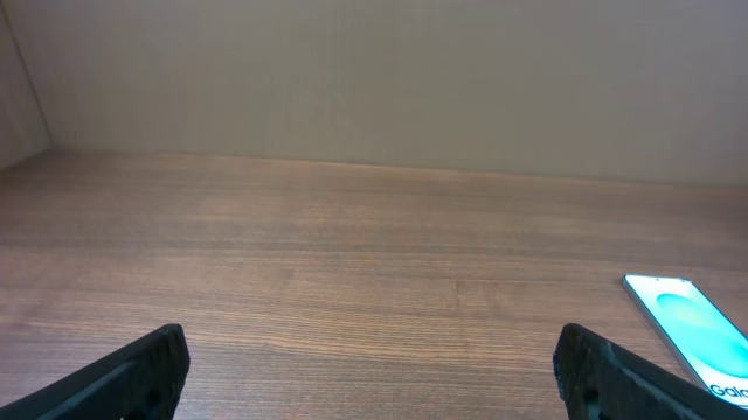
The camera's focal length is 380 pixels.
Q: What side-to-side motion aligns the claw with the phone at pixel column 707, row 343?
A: Right by 28.4cm.
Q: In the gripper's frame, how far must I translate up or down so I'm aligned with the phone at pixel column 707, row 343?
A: Down by 17.0cm.
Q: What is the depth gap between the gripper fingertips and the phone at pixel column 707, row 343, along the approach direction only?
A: 16.7cm.
